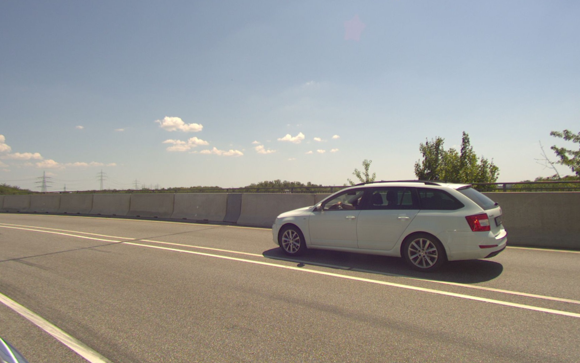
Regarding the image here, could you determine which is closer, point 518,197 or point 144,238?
point 518,197

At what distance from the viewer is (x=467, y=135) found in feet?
44.5

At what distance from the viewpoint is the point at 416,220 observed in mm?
5729

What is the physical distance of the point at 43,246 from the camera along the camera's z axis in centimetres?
966

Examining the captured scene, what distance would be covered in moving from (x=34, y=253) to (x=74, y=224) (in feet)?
25.6

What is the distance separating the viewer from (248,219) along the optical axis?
1331cm

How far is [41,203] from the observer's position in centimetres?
2307

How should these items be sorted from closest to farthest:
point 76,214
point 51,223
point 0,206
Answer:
point 51,223
point 76,214
point 0,206

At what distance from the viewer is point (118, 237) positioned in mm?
10936

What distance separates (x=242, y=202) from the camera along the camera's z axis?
1369cm

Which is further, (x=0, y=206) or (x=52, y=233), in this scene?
(x=0, y=206)

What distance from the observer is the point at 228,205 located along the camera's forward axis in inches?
559

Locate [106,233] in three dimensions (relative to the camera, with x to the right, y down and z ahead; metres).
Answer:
(-6.24, 1.72, 12.19)

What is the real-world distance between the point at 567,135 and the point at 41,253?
15.4m

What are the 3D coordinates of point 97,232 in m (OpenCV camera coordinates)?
(-6.74, 1.73, 12.56)

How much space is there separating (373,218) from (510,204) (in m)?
2.09

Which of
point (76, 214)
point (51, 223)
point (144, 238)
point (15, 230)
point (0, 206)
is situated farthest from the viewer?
point (0, 206)

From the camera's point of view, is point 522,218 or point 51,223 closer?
point 522,218

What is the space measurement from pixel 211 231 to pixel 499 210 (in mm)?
8959

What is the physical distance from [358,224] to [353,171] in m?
10.3

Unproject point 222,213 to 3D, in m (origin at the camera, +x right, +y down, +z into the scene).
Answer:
(-2.69, 1.24, 14.31)

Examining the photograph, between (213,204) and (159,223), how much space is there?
8.16ft

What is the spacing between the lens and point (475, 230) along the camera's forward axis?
5.24 meters
